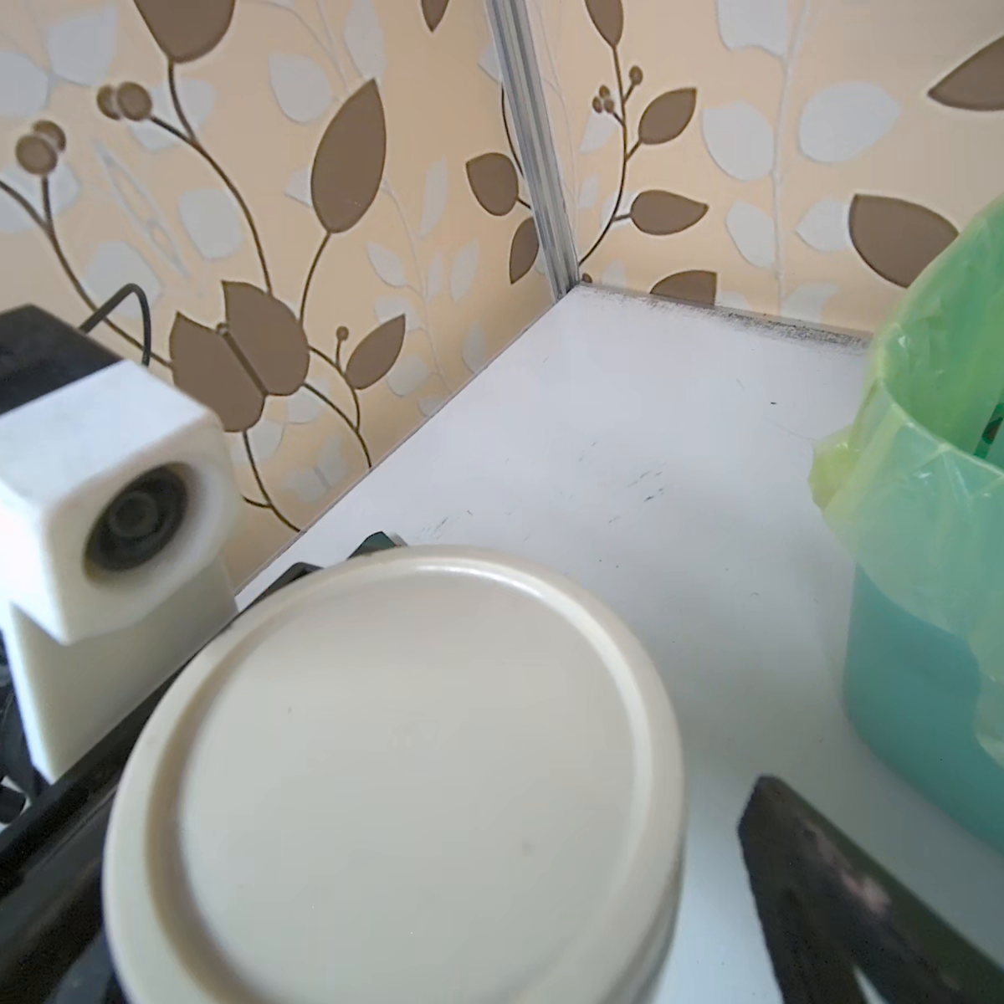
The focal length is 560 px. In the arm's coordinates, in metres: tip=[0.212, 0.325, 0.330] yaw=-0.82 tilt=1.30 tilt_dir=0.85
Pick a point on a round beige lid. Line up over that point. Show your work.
Round beige lid: pixel (400, 800)
Going straight down, the gripper lands at: (458, 812)
Error right in the picture: about -0.001 m
Error up in the picture: about -0.005 m, after correcting for the viewing angle (in raw pixels, the point is above the landing spot)
Picture right, in the arm's axes = (cos(yaw), sin(yaw)) = (cos(-0.82), sin(-0.82)) = (0.682, -0.731)
Picture up, in the arm's axes = (-sin(yaw), cos(yaw)) = (0.731, 0.682)
Move = error right * picture right + error up * picture up = -0.001 * (0.682, -0.731) + (-0.005) * (0.731, 0.682) = (-0.004, -0.003) m
Target = tip + move = (0.212, 0.325) + (-0.004, -0.003) = (0.208, 0.322) m
Distance to move = sqrt((-0.004)^2 + (-0.003)^2) = 0.005 m
Already lined up (within 0.02 m)? 0.005 < 0.02, so yes
